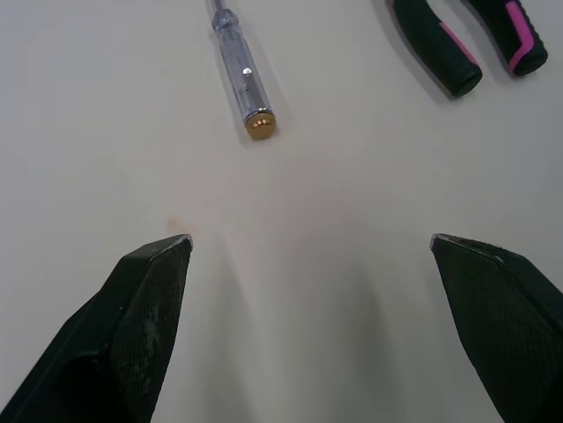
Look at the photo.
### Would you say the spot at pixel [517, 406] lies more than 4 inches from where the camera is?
No.

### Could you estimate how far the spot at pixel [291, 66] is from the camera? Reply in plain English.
Seen from the camera, the spot at pixel [291, 66] lies at a depth of 6.9 inches.

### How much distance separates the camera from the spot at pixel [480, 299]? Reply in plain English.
The photo places the spot at pixel [480, 299] at a depth of 3.0 inches.

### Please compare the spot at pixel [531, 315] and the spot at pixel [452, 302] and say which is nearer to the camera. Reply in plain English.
Of the spot at pixel [531, 315] and the spot at pixel [452, 302], the one in front from the camera's view is the spot at pixel [531, 315].

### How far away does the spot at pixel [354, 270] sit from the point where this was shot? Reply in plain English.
The camera sees the spot at pixel [354, 270] at a depth of 5.4 inches.

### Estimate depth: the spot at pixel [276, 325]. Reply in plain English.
From the viewpoint of this photo, the spot at pixel [276, 325] is 5.2 inches away.

